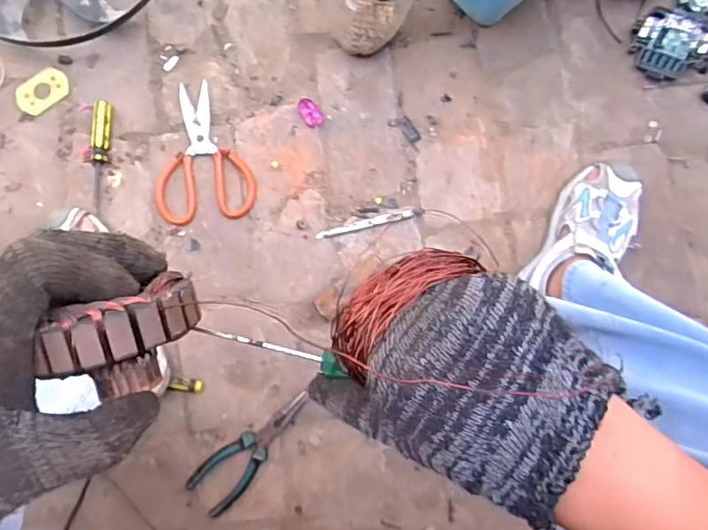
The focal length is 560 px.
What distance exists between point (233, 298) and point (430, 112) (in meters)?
0.37

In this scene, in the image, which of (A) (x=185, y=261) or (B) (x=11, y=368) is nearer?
(B) (x=11, y=368)

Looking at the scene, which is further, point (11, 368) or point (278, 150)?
point (278, 150)

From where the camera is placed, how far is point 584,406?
21.2 cm

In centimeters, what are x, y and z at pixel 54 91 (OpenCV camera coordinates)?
(-41.2, -23.9, 74.1)

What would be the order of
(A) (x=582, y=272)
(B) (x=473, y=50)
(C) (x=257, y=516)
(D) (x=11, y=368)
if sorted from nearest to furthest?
(D) (x=11, y=368) < (A) (x=582, y=272) < (C) (x=257, y=516) < (B) (x=473, y=50)

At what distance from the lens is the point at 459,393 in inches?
8.18

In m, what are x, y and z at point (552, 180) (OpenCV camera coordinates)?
(0.271, -0.116, 0.778)

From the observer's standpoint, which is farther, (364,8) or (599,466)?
(364,8)

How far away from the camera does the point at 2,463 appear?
8.37 inches

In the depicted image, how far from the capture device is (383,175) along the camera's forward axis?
2.523ft

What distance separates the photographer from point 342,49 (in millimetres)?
776

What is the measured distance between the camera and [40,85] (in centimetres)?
74.0

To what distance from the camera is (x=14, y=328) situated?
21.0 cm

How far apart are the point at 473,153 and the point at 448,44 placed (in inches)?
6.36

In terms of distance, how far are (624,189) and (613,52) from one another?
0.701ft

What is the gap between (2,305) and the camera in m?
0.21

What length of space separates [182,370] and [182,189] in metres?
0.24

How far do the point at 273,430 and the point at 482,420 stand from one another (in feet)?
1.83

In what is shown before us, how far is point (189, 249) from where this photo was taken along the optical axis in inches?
29.18

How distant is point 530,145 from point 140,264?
2.114ft

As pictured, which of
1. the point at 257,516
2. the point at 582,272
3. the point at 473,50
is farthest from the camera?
the point at 473,50

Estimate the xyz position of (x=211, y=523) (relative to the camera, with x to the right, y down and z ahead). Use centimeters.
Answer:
(-18.4, 33.2, 71.7)
